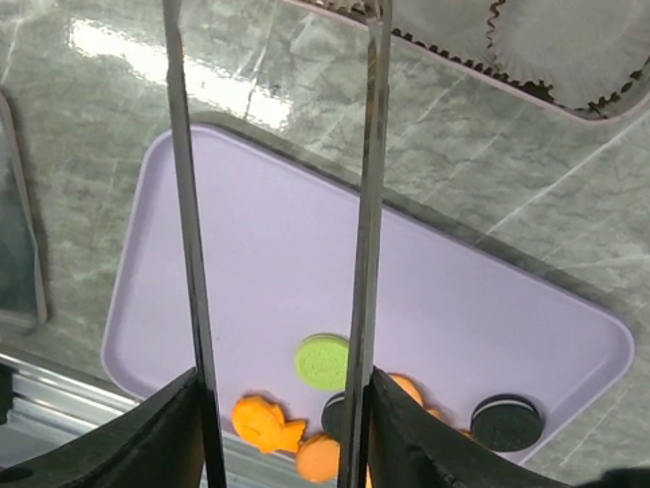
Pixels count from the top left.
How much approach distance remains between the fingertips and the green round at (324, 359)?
Around 12.2 cm forward.
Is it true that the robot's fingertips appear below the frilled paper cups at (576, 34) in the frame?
Yes.
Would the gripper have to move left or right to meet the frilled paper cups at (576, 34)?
Right, as far as I can tell.
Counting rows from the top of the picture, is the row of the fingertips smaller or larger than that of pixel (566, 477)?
The row number is smaller for the fingertips.
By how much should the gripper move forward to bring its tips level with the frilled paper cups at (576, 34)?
15.8 cm more.
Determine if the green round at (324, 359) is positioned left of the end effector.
No
